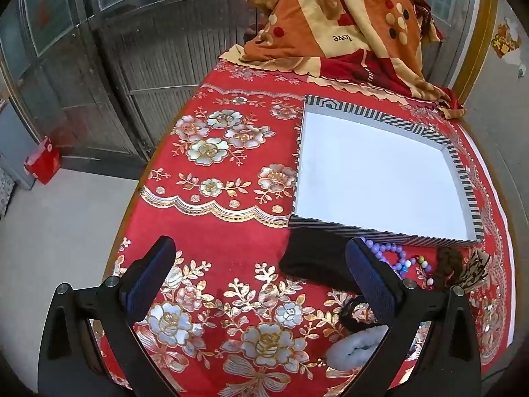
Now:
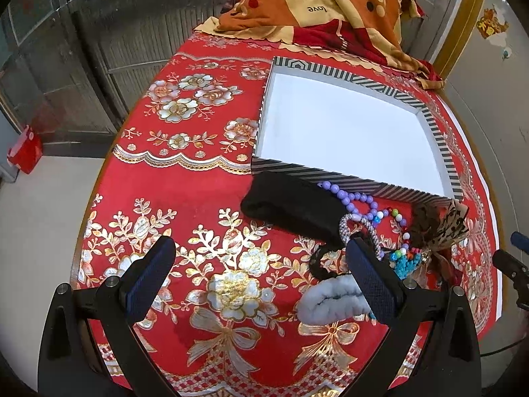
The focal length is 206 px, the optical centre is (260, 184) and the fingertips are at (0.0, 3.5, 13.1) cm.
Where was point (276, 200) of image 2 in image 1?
[312, 258]
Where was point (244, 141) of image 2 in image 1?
[279, 191]
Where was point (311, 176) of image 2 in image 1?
[347, 232]
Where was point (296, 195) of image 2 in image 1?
[333, 253]
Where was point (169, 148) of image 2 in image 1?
[201, 194]
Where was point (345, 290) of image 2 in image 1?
[373, 341]
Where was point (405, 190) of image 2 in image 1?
[433, 239]
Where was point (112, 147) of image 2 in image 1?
[139, 187]
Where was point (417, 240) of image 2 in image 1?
[439, 284]
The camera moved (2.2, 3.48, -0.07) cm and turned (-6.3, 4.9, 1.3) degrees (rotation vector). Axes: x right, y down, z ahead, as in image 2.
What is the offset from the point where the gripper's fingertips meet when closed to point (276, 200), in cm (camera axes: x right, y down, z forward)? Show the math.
In image 1: (312, 258)
Lens distortion: too large to triangulate
Depth: about 19.1 cm
Right of the camera = (x - centre x) * depth / focal length = (276 - 260) * 19.1 / 206 = 1.5 cm
Down from the camera = (y - centre y) * depth / focal length = (200 - 184) * 19.1 / 206 = 1.5 cm
Offset = (right, down, depth) - fingertips = (1.5, 1.5, 19.1) - (0.0, 3.5, 13.1) = (1.5, -2.0, 6.0) cm
Between the fingers? no
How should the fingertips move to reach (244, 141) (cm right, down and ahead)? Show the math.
In image 1: (279, 191)
Lens distortion: small
With the camera's turn undone = (279, 191) rotated by (6.3, -4.9, -1.3) degrees = (261, 168)
Disparity in y = 168 - 141 = 27 px
Pixels from centre = 168 - 184 = -16 px
Depth = (focal length * move down - pixels from centre * move ahead) / disparity = (206 * 3.48 - (-16) * (-0.07)) / 27 = (716.88 - 1.12) / 27 = 715.76 / 27 = 26.5 cm
Right of the camera = (x - centre x) * depth / focal length = (244 - 260) * 26.5 / 206 = -2.1 cm
Down from the camera = (y - centre y) * depth / focal length = (141 - 184) * 26.5 / 206 = -5.5 cm
Offset = (right, down, depth) - fingertips = (-2.1, -5.5, 26.5) - (0.0, 3.5, 13.1) = (-2.1, -9.0, 13.4) cm
Between the fingers? no
